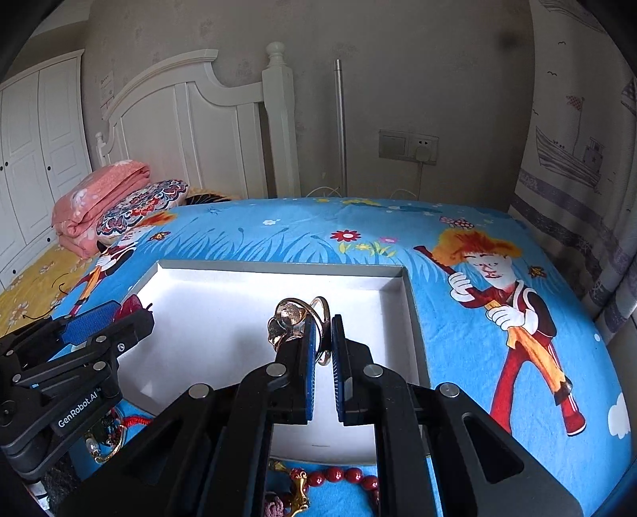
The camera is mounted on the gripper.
What's the range from the camera to the spot at [499, 262] in centimeters? No need to be exact. Write numbers in words.

Twenty-seven centimetres

depth from camera for the blue cartoon sheet at [498, 255]
(Unit: centimeters) No need to be exact. Write numbers in words.

Twenty-nine centimetres

Camera-to-spot at [440, 180] range in centimeters? No need to be exact. Write numbers in words.

Sixty-five centimetres

What distance is there between the spot at [222, 276] and the blue cartoon sheet at [498, 255] in centimeters? No need to be exact. Write numbers in words.

Thirty-seven centimetres

depth of the spot at [130, 301]
(Unit: centimeters) No need to be exact. Write numbers in words.

Fourteen centimetres

Work out how far the spot at [473, 132] is from the camera's viewpoint. (Unit: centimeters) No need to be exact. Write numbers in words.

Fifty-three centimetres

Which is nearer in depth, the spot at [167, 205] or the spot at [222, 276]?

The spot at [222, 276]

